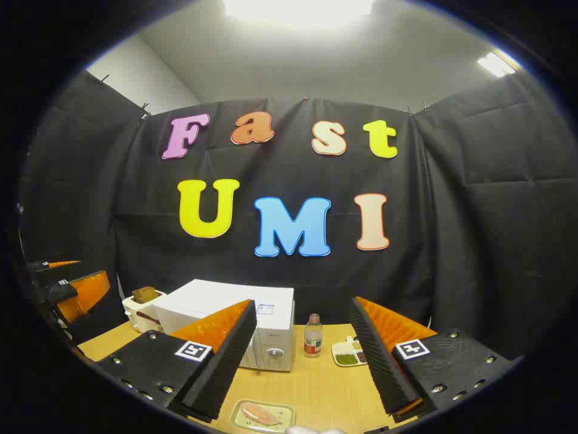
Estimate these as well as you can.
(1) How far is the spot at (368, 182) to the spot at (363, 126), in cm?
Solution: 38.9 cm
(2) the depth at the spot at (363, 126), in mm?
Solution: 923 mm
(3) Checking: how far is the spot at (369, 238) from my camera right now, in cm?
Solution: 84.1 cm
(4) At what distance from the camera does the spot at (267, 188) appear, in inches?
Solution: 34.9 in
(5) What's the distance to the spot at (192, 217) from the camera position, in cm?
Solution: 87.0 cm
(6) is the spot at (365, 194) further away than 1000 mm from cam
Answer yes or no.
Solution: No
